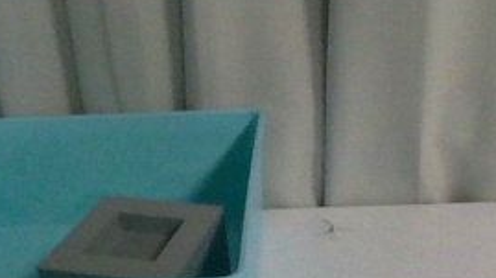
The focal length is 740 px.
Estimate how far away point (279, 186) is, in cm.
65.0
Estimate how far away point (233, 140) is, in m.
0.595
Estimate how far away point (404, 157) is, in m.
0.627
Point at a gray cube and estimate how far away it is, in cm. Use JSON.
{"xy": [129, 238], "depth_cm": 48.8}
